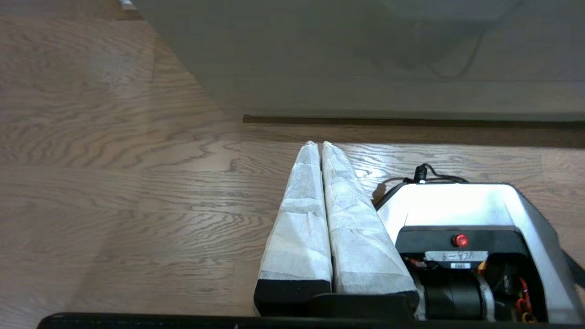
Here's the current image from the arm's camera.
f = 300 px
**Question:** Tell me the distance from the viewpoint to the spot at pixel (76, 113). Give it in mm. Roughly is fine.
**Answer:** 1001

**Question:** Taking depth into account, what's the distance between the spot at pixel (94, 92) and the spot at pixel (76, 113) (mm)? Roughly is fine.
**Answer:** 94

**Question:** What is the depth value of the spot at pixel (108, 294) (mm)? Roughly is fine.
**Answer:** 913

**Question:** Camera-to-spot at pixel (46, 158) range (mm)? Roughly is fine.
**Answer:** 988

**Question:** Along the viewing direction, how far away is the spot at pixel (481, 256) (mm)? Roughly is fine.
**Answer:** 634

